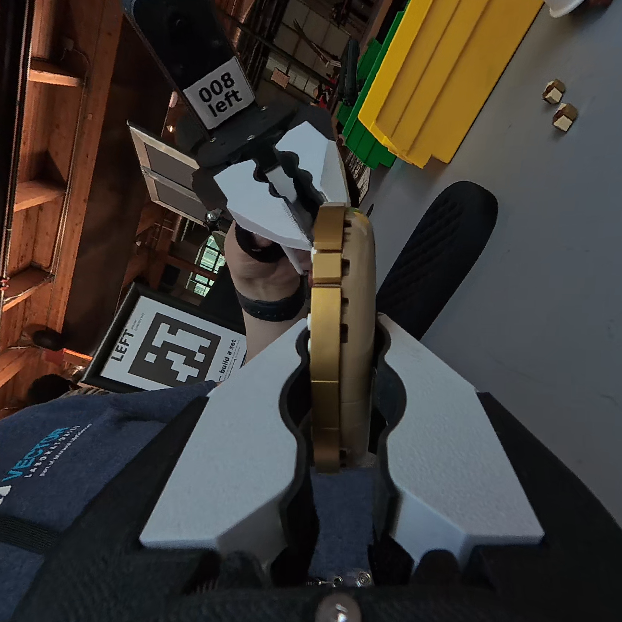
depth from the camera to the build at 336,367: 105 mm
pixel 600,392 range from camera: 159 mm
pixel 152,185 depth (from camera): 845 mm
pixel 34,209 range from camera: 5216 mm
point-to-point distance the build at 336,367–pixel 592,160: 233 mm
